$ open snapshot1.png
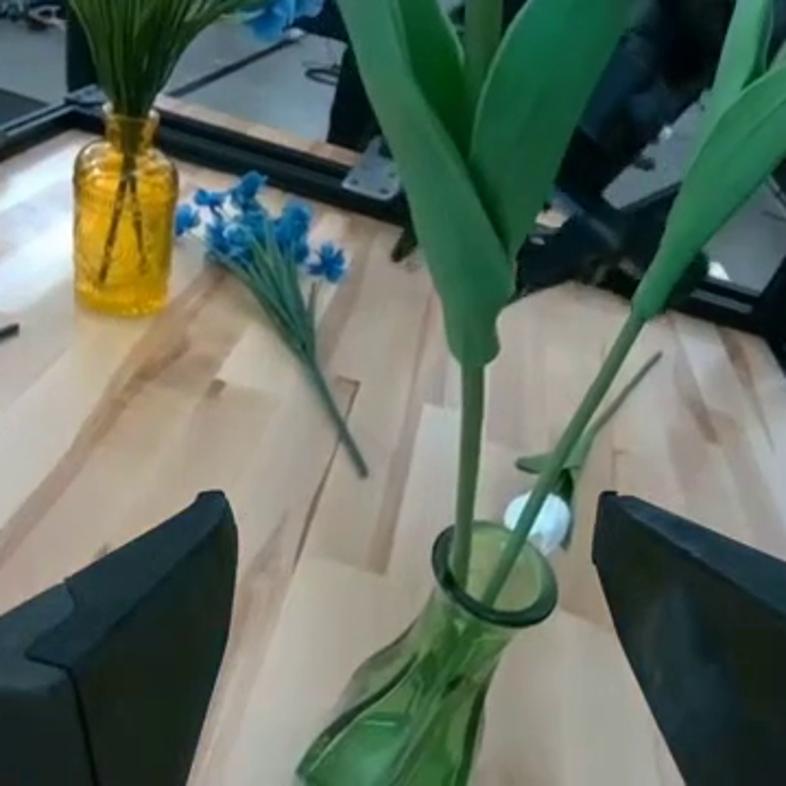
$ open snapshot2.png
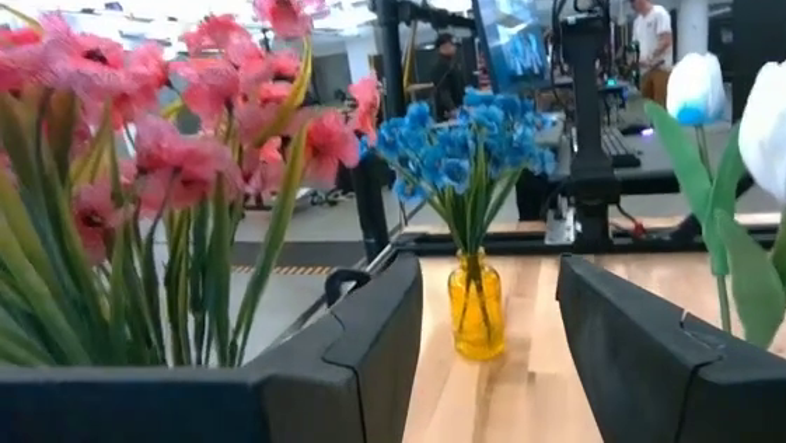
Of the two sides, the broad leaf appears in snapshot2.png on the right.
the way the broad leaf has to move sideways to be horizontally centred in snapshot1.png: left.
